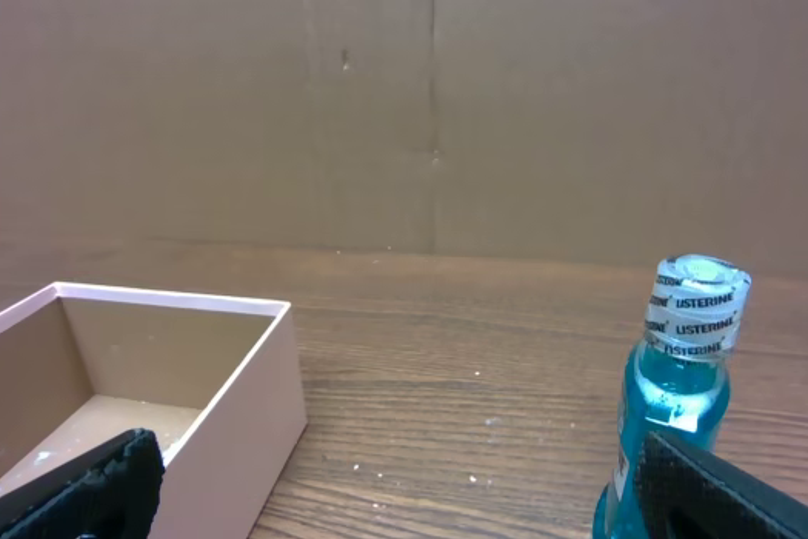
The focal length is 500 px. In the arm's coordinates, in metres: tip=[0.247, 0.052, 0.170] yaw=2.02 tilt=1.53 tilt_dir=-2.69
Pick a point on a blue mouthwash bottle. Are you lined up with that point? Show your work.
Blue mouthwash bottle: at (673, 416)
Spot straight below the gripper: below the image
Offset right in the image ≈ 0.103 m
Offset up in the image ≈ 0.071 m
Image right, in the arm's axes = (cos(yaw), sin(yaw)) = (cos(2.02), sin(2.02)) = (-0.434, 0.901)
Image up, in the arm's axes = (-sin(yaw), cos(yaw)) = (-0.901, -0.434)
Move = offset right × image right + offset up × image up = 0.103 × (-0.434, 0.901) + 0.071 × (-0.901, -0.434) = (-0.109, 0.062) m
Goal = tip + move = (0.247, 0.052) + (-0.109, 0.062) = (0.138, 0.114) m
Length of the move = √((-0.109)² + 0.062²) = 0.125 m
Lined up (within 0.02 m)? 0.125 ≥ 0.02, so no
